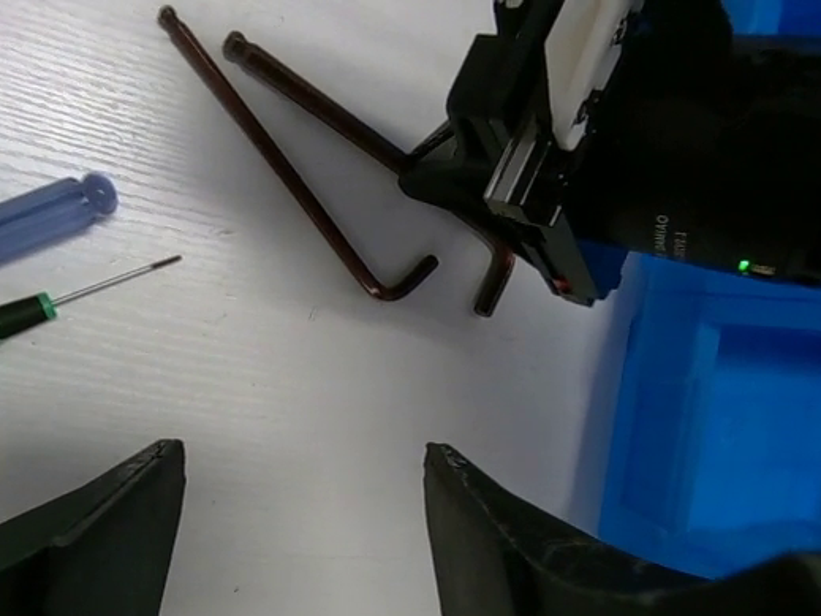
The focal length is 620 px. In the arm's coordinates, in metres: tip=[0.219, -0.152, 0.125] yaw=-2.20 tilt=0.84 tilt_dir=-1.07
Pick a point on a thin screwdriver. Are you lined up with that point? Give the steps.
Thin screwdriver: pixel (13, 228)
Going straight down, the gripper lands at: (191, 390)
Gap right in the image ~ -0.062 m
Gap up in the image ~ 0.061 m
Image right, in the arm's axes = (cos(yaw), sin(yaw)) = (cos(-2.20), sin(-2.20)) = (-0.589, -0.808)
Image up, in the arm's axes = (-sin(yaw), cos(yaw)) = (0.808, -0.589)
Move = gap right * image right + gap up * image up = -0.062 * (-0.589, -0.808) + 0.061 * (0.808, -0.589) = (0.086, 0.014) m
New position = tip + move = (0.219, -0.152) + (0.086, 0.014) = (0.305, -0.138) m
Distance to move = sqrt(0.086**2 + 0.014**2) = 0.087 m
Lined up (within 0.02 m)? 0.087 >= 0.02, so no
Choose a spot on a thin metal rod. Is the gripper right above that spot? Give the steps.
Thin metal rod: pixel (157, 265)
Going straight down, the gripper lands at: (191, 390)
Gap right in the image ~ -0.013 m
Gap up in the image ~ 0.050 m
Image right, in the arm's axes = (cos(yaw), sin(yaw)) = (cos(-2.20), sin(-2.20)) = (-0.589, -0.808)
Image up, in the arm's axes = (-sin(yaw), cos(yaw)) = (0.808, -0.589)
Move = gap right * image right + gap up * image up = -0.013 * (-0.589, -0.808) + 0.050 * (0.808, -0.589) = (0.048, -0.019) m
New position = tip + move = (0.219, -0.152) + (0.048, -0.019) = (0.267, -0.171) m
Distance to move = sqrt(0.048**2 + (-0.019)**2) = 0.052 m
Lined up (within 0.02 m)? 0.052 >= 0.02, so no
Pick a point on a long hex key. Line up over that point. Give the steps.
Long hex key: pixel (185, 40)
Going straight down, the gripper lands at: (191, 390)
Gap right in the image ~ -0.001 m
Gap up in the image ~ 0.130 m
Image right, in the arm's axes = (cos(yaw), sin(yaw)) = (cos(-2.20), sin(-2.20)) = (-0.589, -0.808)
Image up, in the arm's axes = (-sin(yaw), cos(yaw)) = (0.808, -0.589)
Move = gap right * image right + gap up * image up = -0.001 * (-0.589, -0.808) + 0.130 * (0.808, -0.589) = (0.106, -0.076) m
New position = tip + move = (0.219, -0.152) + (0.106, -0.076) = (0.325, -0.228) m
Distance to move = sqrt(0.106**2 + (-0.076)**2) = 0.130 m
Lined up before moving (within 0.02 m)? 0.130 >= 0.02, so no
